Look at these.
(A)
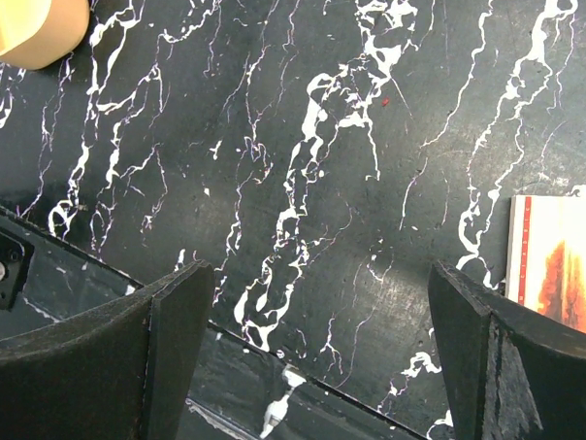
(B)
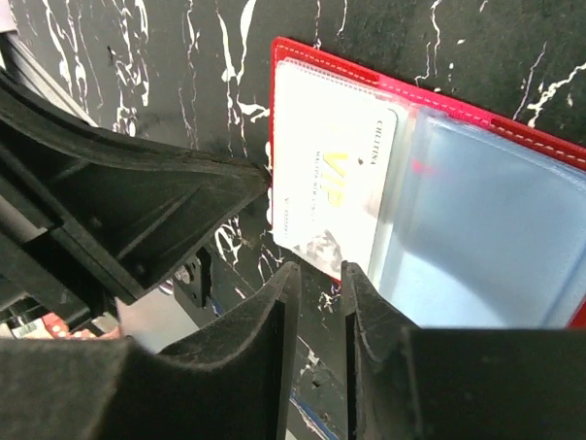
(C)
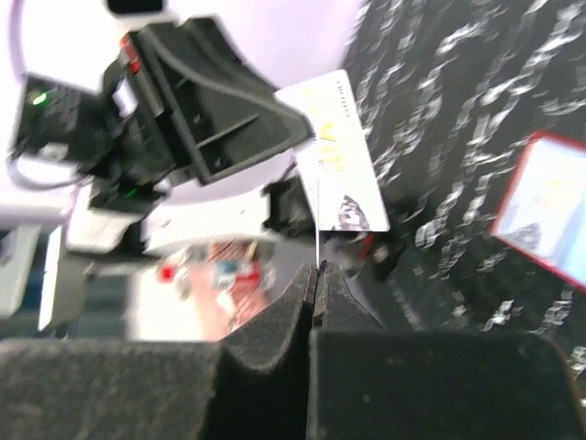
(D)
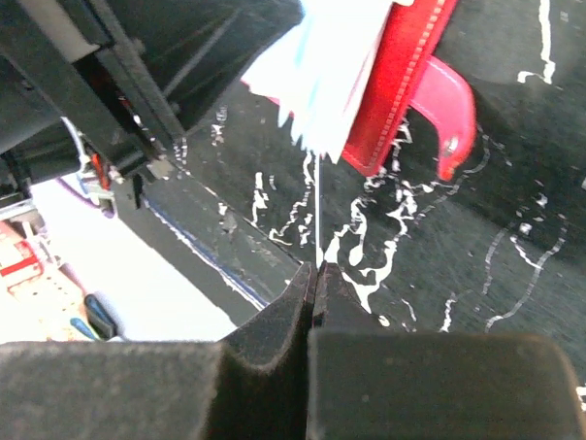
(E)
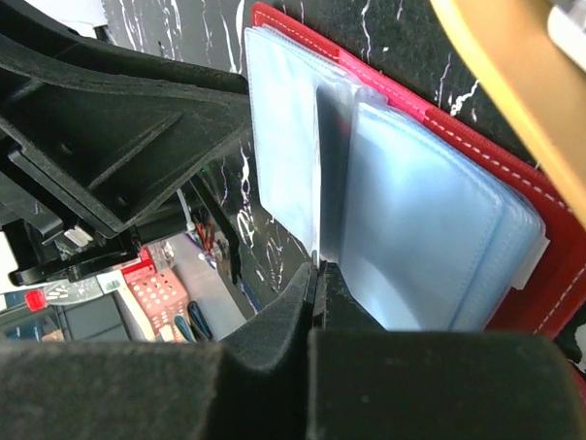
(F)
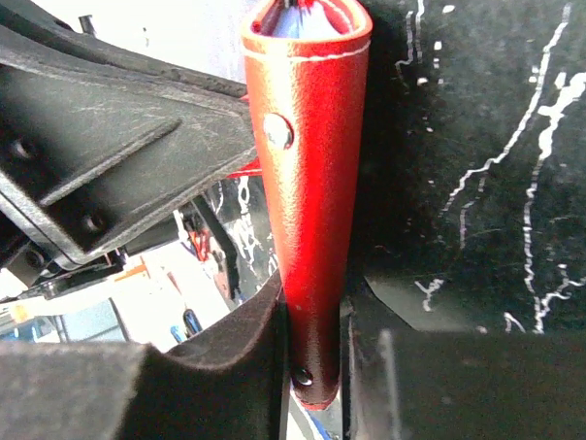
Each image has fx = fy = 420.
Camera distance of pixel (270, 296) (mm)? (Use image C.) Depth: 934 millimetres.
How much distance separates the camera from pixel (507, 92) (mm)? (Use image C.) 392 millimetres from the camera.
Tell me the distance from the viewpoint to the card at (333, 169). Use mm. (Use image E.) Approximately 149 millimetres.
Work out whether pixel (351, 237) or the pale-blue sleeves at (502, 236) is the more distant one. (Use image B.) Pixel (351, 237) is deeper.
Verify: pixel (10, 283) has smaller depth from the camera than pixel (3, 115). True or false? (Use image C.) false
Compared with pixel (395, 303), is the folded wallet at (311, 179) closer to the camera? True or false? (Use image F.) true
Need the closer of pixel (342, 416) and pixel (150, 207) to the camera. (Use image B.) Closer: pixel (150, 207)
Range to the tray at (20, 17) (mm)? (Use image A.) Its depth is about 416 millimetres.
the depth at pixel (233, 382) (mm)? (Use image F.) 53 millimetres from the camera.
